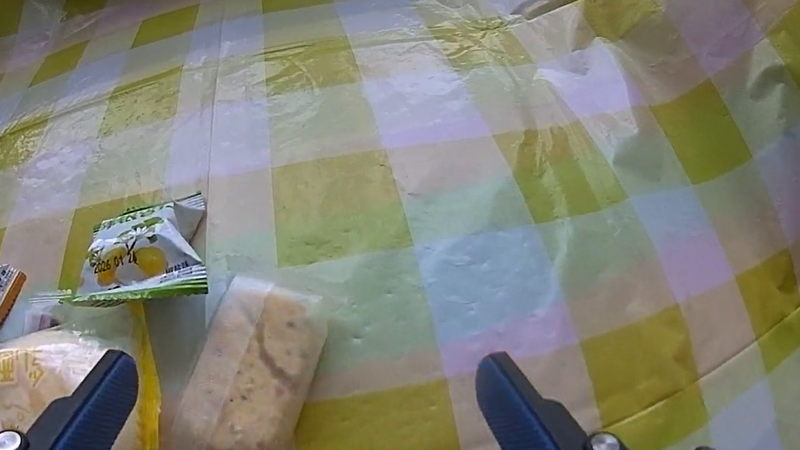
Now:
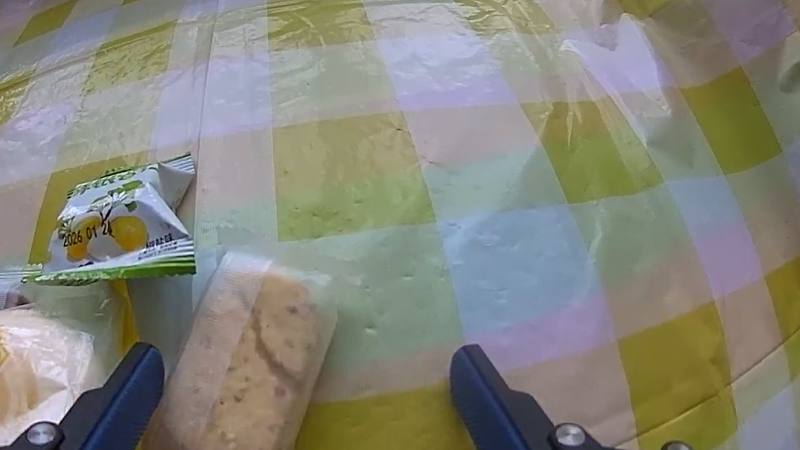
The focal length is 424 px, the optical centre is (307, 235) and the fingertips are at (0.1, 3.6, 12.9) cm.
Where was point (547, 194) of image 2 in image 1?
[515, 216]
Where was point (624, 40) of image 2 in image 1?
[596, 64]
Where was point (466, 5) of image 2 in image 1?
[446, 42]
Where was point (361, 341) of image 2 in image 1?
[349, 349]
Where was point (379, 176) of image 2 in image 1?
[364, 208]
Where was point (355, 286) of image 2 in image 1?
[343, 303]
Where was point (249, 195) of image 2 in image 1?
[252, 228]
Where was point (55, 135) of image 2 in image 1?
[77, 174]
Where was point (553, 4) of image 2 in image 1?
[528, 35]
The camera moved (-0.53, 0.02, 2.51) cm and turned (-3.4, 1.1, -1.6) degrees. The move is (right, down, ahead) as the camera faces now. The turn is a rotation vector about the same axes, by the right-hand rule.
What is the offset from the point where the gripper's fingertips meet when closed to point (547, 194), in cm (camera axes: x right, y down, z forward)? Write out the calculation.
Same point in image 1: (515, 216)
Lens distortion: too large to triangulate
Depth ≈ 14.5 cm
Right of the camera ≈ 9.3 cm
Down from the camera ≈ -1.6 cm
Offset = (right, down, depth) - fingertips = (9.3, -1.6, 14.5) - (0.1, 3.6, 12.9) = (9.2, -5.2, 1.6) cm
Between the fingers? no
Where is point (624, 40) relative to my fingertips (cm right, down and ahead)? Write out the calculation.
Same point in image 1: (596, 64)
Lens distortion: too large to triangulate
Depth ≈ 17.5 cm
Right of the camera ≈ 18.5 cm
Down from the camera ≈ -11.4 cm
Offset = (right, down, depth) - fingertips = (18.5, -11.4, 17.5) - (0.1, 3.6, 12.9) = (18.4, -15.0, 4.6) cm
Between the fingers? no
